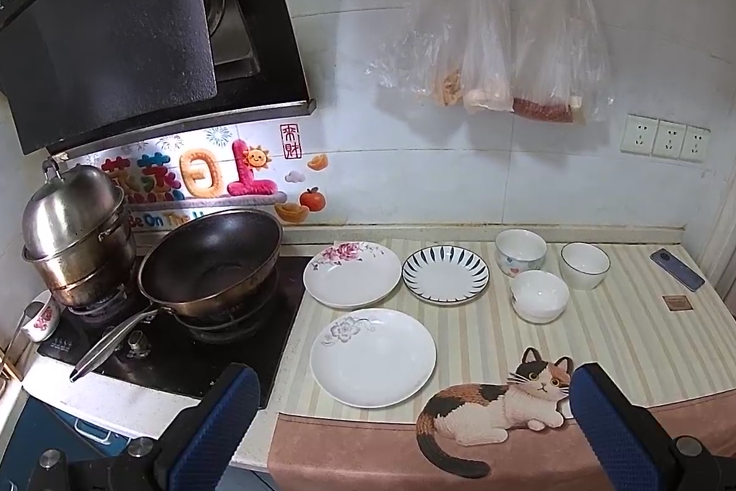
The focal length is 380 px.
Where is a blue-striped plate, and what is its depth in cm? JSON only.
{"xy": [442, 273], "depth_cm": 79.8}
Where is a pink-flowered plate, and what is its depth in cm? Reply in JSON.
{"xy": [349, 273], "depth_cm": 80.4}
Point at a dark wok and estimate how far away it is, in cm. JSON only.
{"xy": [206, 268], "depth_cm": 70.7}
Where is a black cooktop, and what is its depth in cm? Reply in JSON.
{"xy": [182, 365], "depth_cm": 58.9}
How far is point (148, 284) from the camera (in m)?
0.578
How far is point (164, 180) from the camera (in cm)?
80.4
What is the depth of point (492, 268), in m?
0.808
